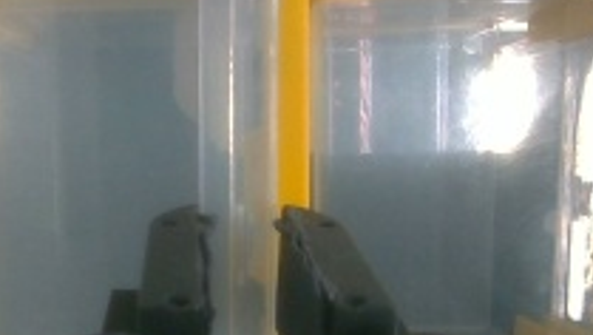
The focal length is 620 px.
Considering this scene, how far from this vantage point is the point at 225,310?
3.46 inches

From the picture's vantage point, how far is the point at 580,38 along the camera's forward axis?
184 millimetres

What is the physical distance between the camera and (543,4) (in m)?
0.183

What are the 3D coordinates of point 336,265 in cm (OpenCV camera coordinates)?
(0.5, 1.2, 7.7)

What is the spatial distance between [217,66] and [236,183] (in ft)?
0.054

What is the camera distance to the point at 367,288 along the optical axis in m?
0.073

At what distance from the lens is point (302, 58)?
16.3 cm

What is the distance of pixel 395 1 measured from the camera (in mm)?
173

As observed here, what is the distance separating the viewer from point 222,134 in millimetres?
86

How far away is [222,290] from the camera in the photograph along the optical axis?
8.8 centimetres

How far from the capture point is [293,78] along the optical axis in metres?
0.163

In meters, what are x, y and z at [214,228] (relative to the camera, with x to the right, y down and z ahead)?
(-0.012, 0.009, 0.087)

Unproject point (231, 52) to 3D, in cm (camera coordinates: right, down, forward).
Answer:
(-0.9, -1.6, 8.6)
